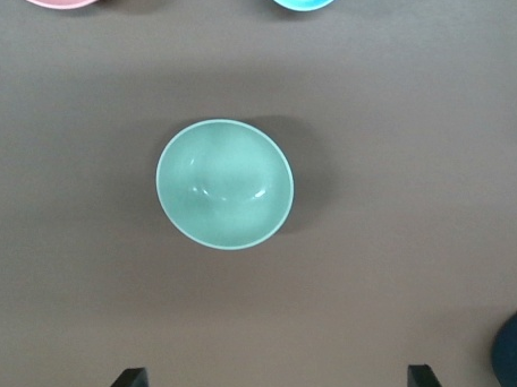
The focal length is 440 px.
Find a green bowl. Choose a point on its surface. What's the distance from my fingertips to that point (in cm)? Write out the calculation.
Where the fingertips would meet: at (280, 371), depth ≈ 16.4 cm
Green bowl: at (223, 179), depth ≈ 47.0 cm
Ahead = object depth - fingertip depth = 47.0 - 16.4 = 30.6 cm
Right of the fingertips ≈ -8.0 cm
Down from the fingertips ≈ -9.5 cm
Total distance = sqrt(ahead^2 + right^2 + down^2) = sqrt(30.6^2 + (-8.0)^2 + (-9.5)^2) = 33.0 cm
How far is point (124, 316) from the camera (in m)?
0.556
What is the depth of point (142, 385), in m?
0.145
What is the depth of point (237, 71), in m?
0.440
